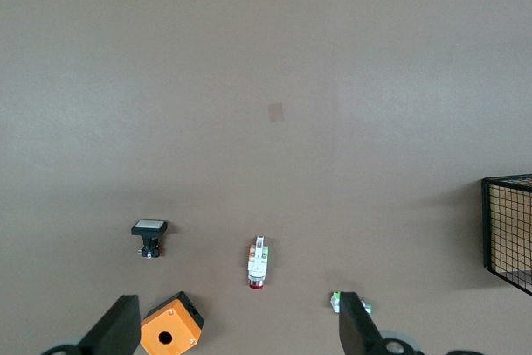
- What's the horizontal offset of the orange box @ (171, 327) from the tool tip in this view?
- 13.3 centimeters to the left
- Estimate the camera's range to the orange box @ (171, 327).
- About 52.5 centimeters
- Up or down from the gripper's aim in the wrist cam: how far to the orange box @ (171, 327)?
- 20.9 centimeters down
